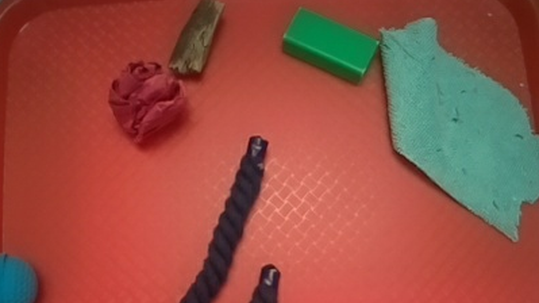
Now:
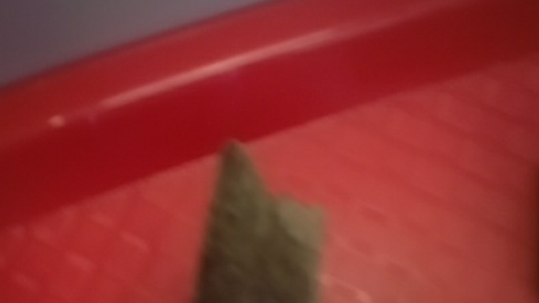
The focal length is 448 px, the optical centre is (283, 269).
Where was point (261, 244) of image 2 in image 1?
[208, 7]
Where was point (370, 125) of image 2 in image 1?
out of view
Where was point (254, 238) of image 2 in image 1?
[207, 6]
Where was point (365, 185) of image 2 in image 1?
[245, 10]
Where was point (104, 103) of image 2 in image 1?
out of view
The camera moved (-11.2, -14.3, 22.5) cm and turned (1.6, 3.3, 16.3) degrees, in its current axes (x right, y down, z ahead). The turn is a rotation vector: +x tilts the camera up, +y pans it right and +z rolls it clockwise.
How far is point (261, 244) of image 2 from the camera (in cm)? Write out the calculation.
Match in image 1: (208, 7)
Lens distortion: too large to triangulate
Depth by eye ~ 7.3 cm
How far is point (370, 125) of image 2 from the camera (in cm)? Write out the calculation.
Match in image 1: out of view, so can't triangulate
Depth by eye ~ 9.2 cm
